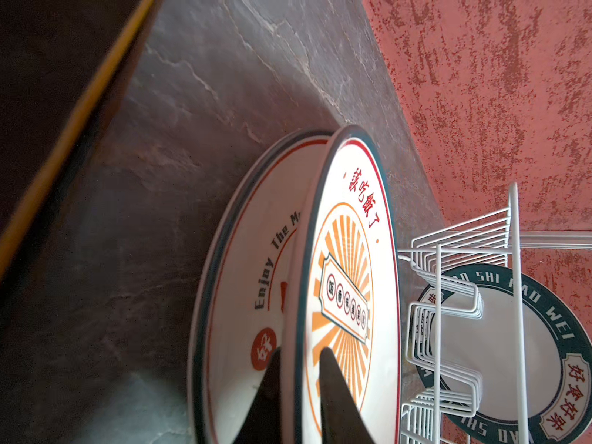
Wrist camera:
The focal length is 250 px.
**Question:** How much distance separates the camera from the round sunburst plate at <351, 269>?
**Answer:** That's 16.2cm.

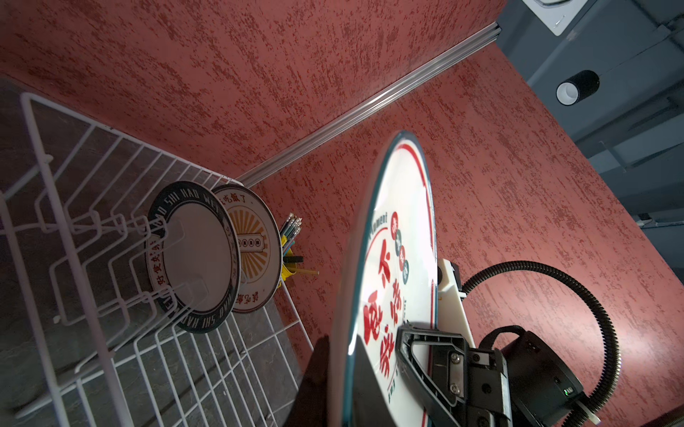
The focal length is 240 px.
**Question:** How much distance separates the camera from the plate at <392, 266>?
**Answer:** That's 15.9cm.

